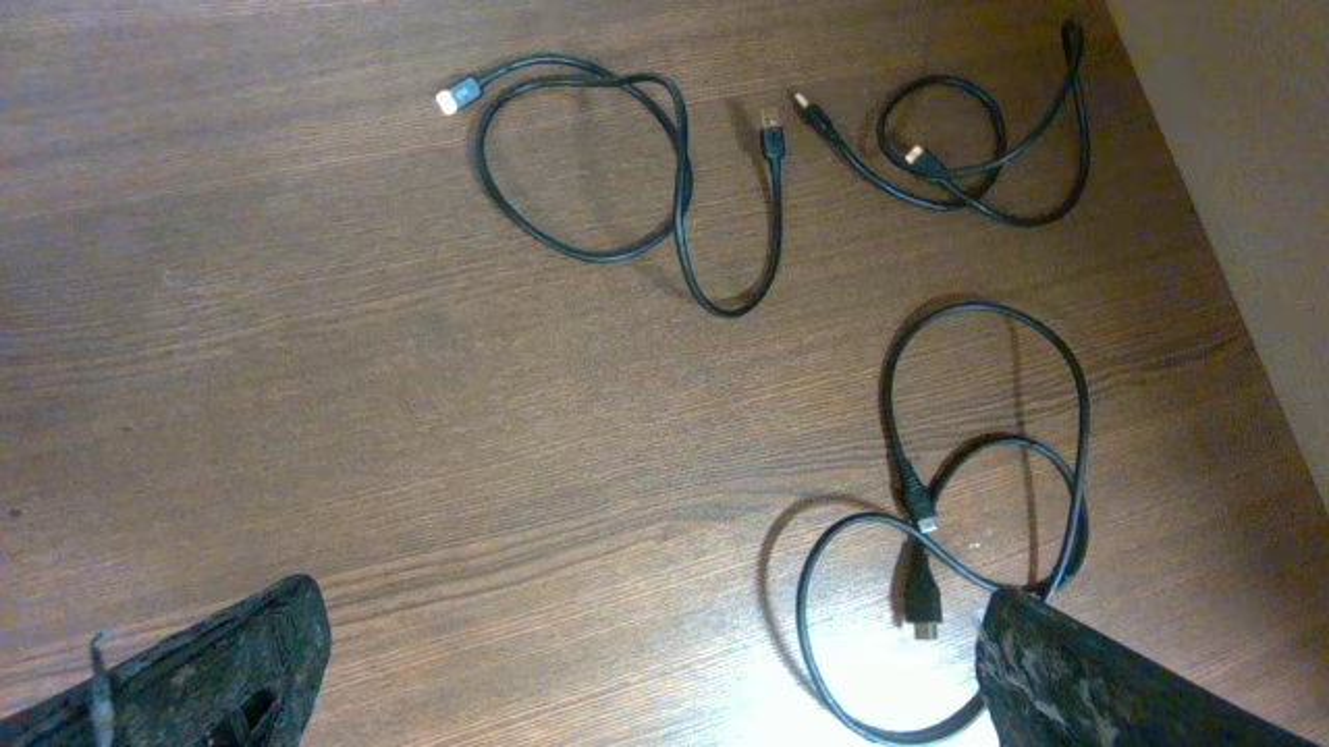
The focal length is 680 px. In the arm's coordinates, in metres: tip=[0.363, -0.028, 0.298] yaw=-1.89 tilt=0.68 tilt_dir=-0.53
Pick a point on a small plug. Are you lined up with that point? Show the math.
Small plug: at (920, 584)
Where the gripper would land if lowered vertically: (572, 554)
Error right in the picture ~ 0.218 m
Error up in the picture ~ -0.017 m
Picture right, in the arm's axes = (cos(yaw), sin(yaw)) = (cos(-1.89), sin(-1.89)) = (-0.314, -0.949)
Picture up, in the arm's axes = (-sin(yaw), cos(yaw)) = (0.949, -0.314)
Move = error right * picture right + error up * picture up = 0.218 * (-0.314, -0.949) + (-0.017) * (0.949, -0.314) = (-0.085, -0.202) m
Target = tip + move = (0.363, -0.028) + (-0.085, -0.202) = (0.278, -0.230) m
Distance to move = sqrt((-0.085)**2 + (-0.202)**2) = 0.219 m
Lined up (within 0.02 m)? 0.219 >= 0.02, so no
